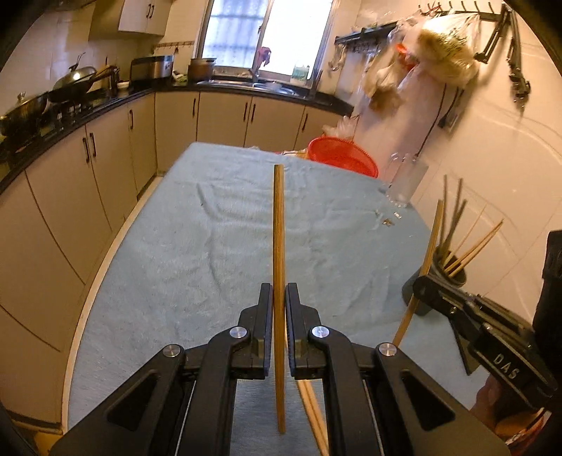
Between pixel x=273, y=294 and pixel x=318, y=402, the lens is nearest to pixel x=273, y=294.
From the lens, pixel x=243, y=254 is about 316 millimetres away.
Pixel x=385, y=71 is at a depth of 727 millimetres.
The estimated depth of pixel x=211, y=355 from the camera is 64 millimetres.
